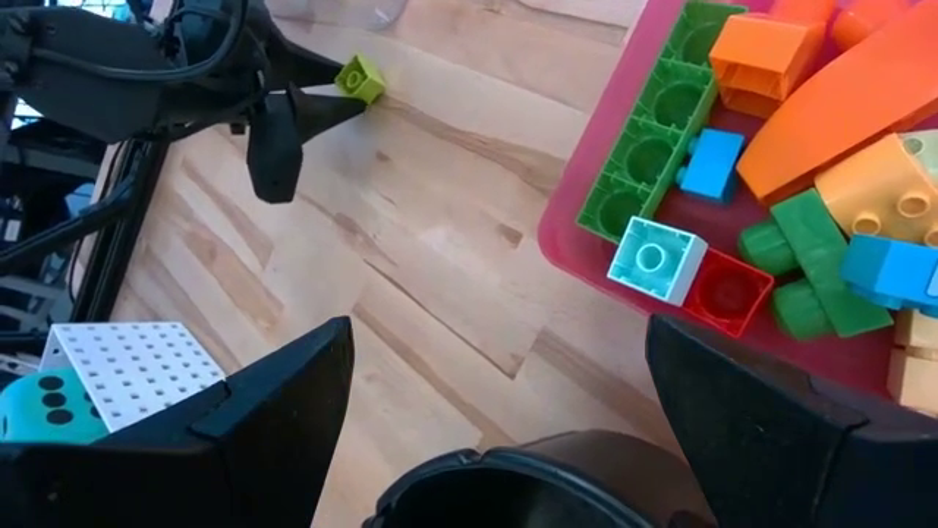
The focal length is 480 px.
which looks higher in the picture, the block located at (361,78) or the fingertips The block located at (361,78)
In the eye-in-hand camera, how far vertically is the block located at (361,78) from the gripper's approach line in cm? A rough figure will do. up by 6
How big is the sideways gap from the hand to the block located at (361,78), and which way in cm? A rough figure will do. left by 10
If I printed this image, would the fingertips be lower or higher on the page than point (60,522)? Higher
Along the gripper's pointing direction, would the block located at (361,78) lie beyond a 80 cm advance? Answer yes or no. No
